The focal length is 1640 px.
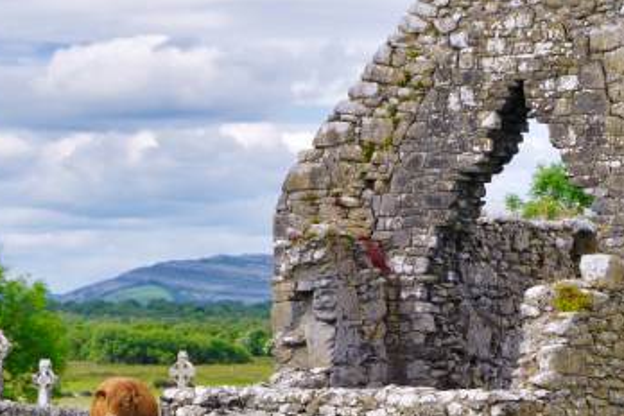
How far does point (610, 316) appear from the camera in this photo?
18.8 meters

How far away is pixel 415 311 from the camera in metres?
23.2

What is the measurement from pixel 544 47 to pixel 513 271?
4.49 meters

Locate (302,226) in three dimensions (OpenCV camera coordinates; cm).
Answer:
(-14, 27, 2343)

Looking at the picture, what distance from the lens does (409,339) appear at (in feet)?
76.6

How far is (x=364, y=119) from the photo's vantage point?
23.5 meters

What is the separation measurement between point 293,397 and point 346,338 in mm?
3822

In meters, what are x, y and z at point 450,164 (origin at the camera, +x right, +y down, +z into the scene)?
(1.93, -0.61, 22.77)

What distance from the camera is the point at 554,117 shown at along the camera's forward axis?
21835 millimetres

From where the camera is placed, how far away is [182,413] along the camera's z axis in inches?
775

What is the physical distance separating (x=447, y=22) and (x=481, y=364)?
16.8 feet

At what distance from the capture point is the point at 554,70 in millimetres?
21992

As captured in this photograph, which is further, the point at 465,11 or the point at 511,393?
the point at 465,11

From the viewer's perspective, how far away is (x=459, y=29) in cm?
2303

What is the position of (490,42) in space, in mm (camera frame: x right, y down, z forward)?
(2472, -2297, 22728)

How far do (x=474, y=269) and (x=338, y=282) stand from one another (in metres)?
2.67

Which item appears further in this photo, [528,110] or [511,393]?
[528,110]

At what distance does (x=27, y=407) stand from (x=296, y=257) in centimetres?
1992

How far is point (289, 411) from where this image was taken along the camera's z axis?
748 inches

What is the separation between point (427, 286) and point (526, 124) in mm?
2684

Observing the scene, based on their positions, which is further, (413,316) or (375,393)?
(413,316)
